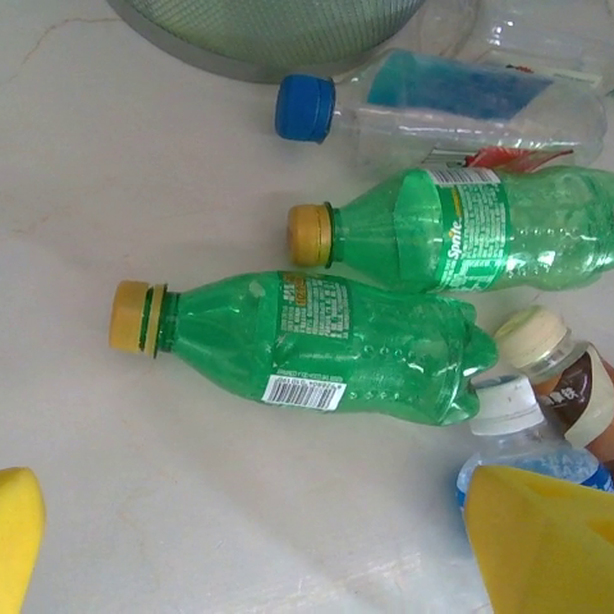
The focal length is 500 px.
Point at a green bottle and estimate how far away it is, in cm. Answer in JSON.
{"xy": [316, 342], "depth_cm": 19.2}
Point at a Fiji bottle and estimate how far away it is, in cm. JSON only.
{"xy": [411, 109], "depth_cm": 23.2}
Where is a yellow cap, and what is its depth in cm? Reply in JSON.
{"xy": [308, 220], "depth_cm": 23.3}
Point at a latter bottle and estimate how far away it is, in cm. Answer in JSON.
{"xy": [598, 406], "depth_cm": 24.1}
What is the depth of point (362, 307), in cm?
20.1
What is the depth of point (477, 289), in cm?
23.6
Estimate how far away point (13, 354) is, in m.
0.23
